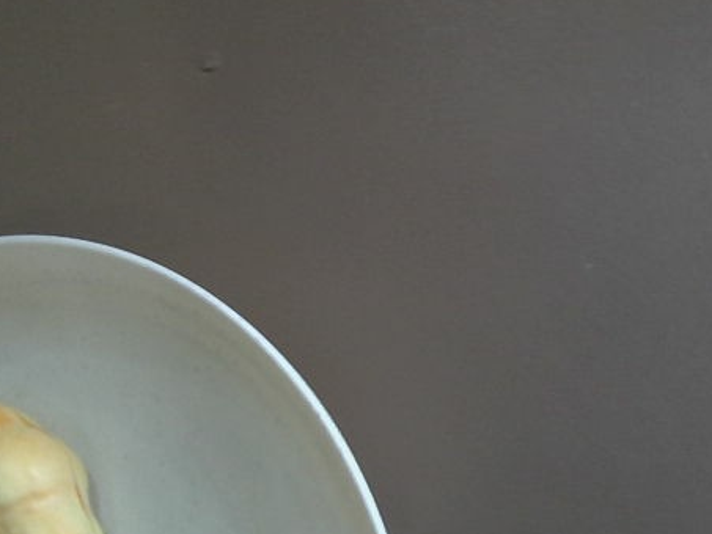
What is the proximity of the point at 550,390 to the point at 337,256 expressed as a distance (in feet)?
0.23

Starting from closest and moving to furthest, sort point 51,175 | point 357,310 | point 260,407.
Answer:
point 260,407 → point 357,310 → point 51,175

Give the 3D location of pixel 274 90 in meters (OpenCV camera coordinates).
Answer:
(-0.025, -0.054, 0.221)

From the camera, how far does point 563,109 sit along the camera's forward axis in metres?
0.21

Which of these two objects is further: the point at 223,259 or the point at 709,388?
the point at 223,259

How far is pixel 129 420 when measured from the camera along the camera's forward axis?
196 millimetres

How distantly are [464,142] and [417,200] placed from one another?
0.02 metres

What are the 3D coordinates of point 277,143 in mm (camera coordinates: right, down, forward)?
(-24, -37, 219)

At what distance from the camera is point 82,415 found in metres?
0.20

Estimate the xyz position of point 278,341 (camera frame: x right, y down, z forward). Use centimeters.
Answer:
(-2.3, 2.2, 21.2)

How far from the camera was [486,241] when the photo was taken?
0.20 meters

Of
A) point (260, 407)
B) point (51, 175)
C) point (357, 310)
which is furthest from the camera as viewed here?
point (51, 175)

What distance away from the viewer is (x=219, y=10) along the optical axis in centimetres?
22.7

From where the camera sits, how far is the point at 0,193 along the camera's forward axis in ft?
0.77

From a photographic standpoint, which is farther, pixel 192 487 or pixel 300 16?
pixel 300 16

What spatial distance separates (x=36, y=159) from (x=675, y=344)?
0.20 meters

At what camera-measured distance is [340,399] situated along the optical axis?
0.21 m

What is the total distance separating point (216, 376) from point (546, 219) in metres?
0.10

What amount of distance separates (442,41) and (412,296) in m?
0.07

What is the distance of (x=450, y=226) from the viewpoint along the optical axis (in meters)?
0.21

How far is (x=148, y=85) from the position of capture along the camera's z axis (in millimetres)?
228

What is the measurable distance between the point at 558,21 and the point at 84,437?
0.18 meters
